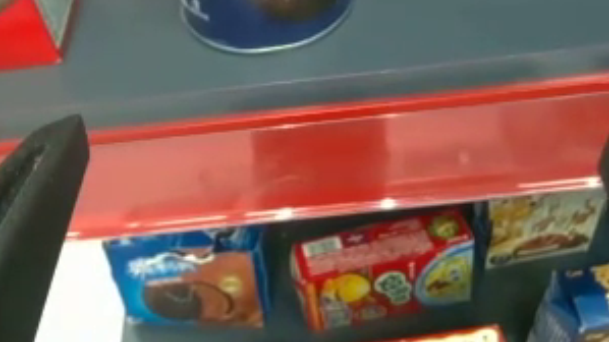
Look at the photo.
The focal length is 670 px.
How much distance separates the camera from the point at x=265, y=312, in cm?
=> 57.0 cm
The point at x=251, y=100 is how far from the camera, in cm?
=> 22.0 cm
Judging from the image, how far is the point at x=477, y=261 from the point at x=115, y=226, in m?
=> 0.415 m
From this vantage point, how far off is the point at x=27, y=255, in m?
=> 0.096 m
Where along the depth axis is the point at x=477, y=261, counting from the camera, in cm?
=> 58.2 cm
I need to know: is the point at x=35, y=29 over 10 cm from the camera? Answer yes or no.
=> yes
